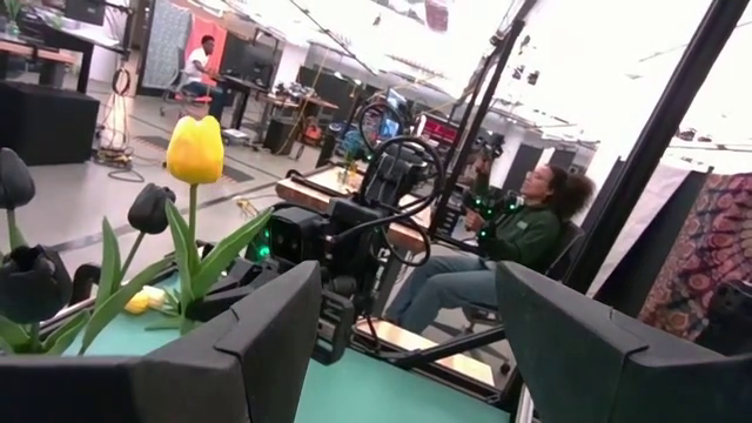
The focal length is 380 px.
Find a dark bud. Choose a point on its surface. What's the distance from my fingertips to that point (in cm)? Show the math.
Where the fingertips would meet: pixel (413, 281), depth ~ 11.0 cm
Dark bud: pixel (35, 280), depth ~ 20.3 cm
Forward = object depth - fingertip depth = 20.3 - 11.0 = 9.3 cm
Right of the fingertips ~ -19.5 cm
Down from the fingertips ~ 1.6 cm
Distance = sqrt(forward**2 + right**2 + down**2) = sqrt(9.3**2 + (-19.5)**2 + 1.6**2) = 21.7 cm
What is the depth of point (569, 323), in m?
0.07
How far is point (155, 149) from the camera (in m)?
4.12
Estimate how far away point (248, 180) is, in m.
4.29
